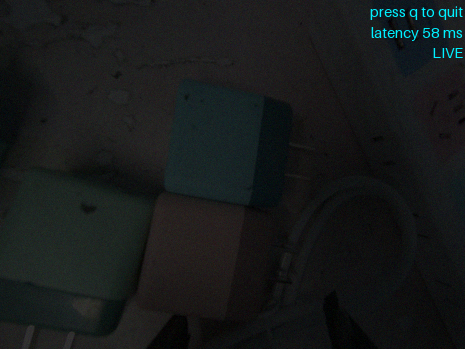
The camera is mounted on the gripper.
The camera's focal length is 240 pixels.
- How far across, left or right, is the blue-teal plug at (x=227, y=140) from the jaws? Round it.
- left 0.01 m
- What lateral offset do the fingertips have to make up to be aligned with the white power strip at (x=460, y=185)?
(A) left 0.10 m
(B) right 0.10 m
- (B) right 0.10 m
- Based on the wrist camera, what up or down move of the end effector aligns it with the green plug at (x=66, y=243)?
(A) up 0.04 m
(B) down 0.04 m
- (A) up 0.04 m
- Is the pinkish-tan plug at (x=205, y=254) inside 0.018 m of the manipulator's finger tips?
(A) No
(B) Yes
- (A) No
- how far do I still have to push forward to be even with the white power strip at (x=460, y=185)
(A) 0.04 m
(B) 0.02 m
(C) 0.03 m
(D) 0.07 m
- (A) 0.04 m
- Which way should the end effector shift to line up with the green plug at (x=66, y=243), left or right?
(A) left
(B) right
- (A) left
